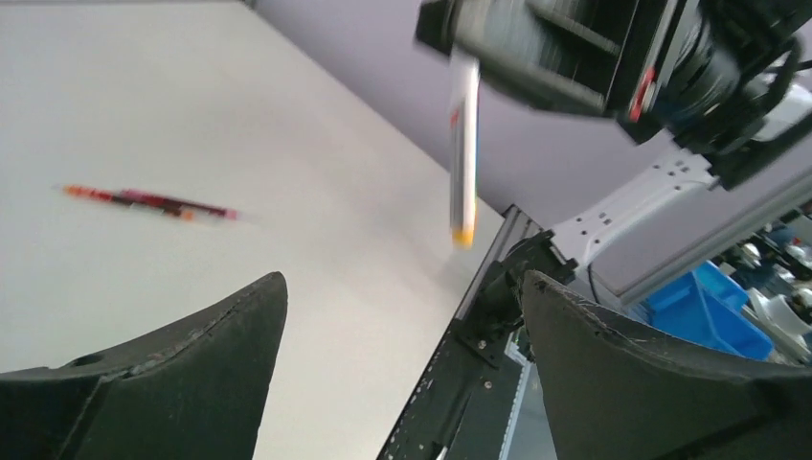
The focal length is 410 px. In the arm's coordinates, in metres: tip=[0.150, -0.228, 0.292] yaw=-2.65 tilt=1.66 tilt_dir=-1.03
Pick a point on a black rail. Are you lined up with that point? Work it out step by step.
Black rail: at (450, 383)
Where the gripper would land, going straight down: below the image
Offset right in the image: about 0.224 m
Offset up in the image: about 0.132 m
Image right, in the arm's axes = (cos(yaw), sin(yaw)) = (cos(-2.65), sin(-2.65)) = (-0.882, -0.472)
Image up, in the arm's axes = (-sin(yaw), cos(yaw)) = (0.472, -0.882)
Move = offset right * image right + offset up * image up = 0.224 * (-0.882, -0.472) + 0.132 * (0.472, -0.882) = (-0.135, -0.222) m
Target = tip + move = (0.150, -0.228) + (-0.135, -0.222) = (0.015, -0.450) m
Length of the move = sqrt((-0.135)^2 + (-0.222)^2) = 0.260 m
Lined up (within 0.02 m)? 0.260 >= 0.02, so no
